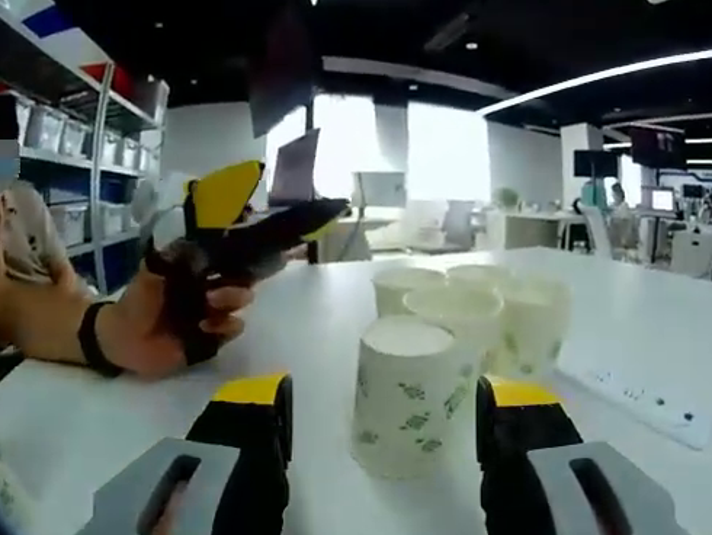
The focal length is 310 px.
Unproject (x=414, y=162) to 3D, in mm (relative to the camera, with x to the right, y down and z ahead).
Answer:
(955, -1721, 4783)

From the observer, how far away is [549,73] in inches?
122.42

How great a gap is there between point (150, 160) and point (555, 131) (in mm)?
7294

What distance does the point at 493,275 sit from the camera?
27.0cm

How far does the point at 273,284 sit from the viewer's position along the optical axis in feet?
1.94

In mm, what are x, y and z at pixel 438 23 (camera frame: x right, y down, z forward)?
(855, -2652, 2515)

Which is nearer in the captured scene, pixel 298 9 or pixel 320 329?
pixel 320 329

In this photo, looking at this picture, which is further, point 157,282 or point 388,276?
point 388,276

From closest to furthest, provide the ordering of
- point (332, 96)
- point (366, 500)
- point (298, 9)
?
point (366, 500) → point (298, 9) → point (332, 96)

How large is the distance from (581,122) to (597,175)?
293.5 cm

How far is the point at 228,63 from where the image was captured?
10.155ft

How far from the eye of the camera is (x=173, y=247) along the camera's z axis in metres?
0.18

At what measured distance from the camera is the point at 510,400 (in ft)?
0.27

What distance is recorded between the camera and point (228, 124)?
4100mm

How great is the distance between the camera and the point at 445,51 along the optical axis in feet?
10.26

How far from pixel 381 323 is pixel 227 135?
15.923 feet

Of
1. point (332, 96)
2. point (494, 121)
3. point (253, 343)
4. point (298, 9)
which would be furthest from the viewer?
point (494, 121)

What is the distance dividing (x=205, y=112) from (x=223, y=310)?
4.98 m

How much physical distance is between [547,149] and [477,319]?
695.9 centimetres

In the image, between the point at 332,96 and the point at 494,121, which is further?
the point at 494,121

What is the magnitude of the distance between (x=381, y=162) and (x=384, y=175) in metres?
0.33

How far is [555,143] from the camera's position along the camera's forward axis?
5.34 metres

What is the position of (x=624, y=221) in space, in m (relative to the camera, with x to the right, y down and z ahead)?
(2.864, -0.419, 2.362)
